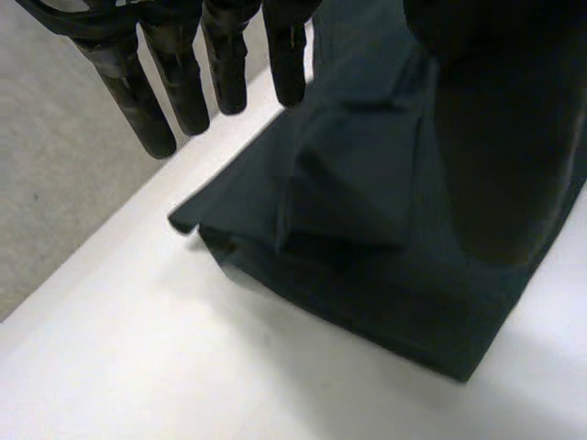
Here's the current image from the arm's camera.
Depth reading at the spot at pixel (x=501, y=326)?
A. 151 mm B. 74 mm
A
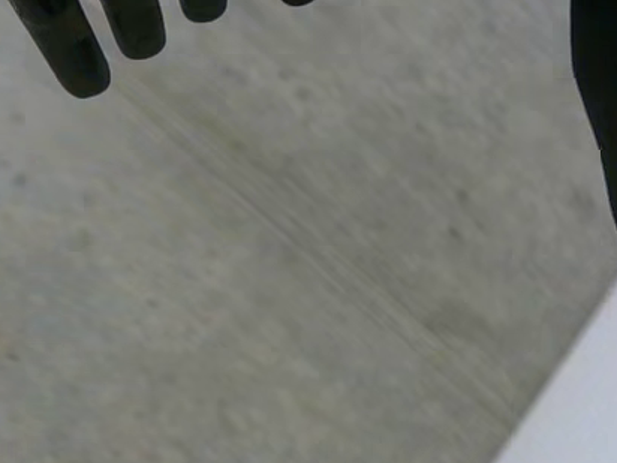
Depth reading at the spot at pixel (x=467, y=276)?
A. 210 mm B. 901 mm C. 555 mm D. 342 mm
C
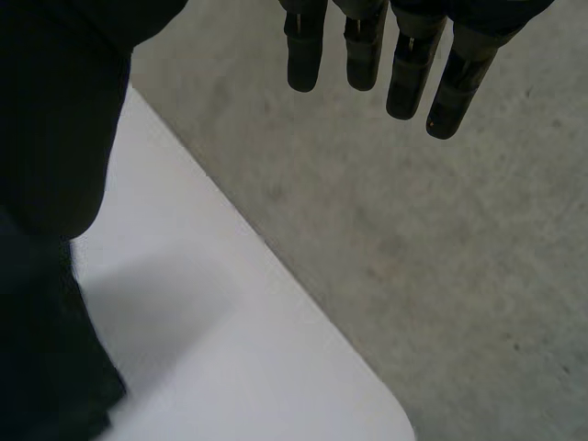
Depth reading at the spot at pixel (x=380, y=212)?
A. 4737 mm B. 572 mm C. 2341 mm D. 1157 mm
B
